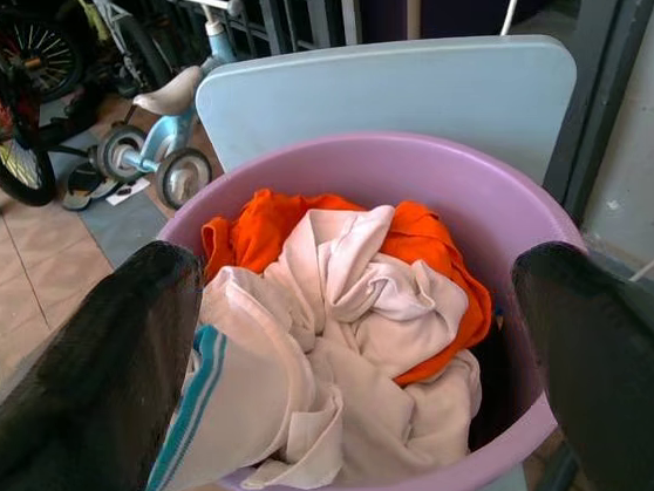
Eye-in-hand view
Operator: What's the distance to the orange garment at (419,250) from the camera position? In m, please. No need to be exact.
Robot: 0.40 m from the camera.
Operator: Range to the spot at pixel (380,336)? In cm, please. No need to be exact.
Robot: Close to 36 cm.
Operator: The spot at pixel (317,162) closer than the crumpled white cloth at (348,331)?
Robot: No
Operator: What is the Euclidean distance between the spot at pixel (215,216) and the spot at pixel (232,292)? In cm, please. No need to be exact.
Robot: Approximately 10 cm.
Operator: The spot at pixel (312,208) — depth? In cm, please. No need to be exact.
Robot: The depth is 46 cm.
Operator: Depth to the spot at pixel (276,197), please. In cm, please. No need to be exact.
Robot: Roughly 43 cm.
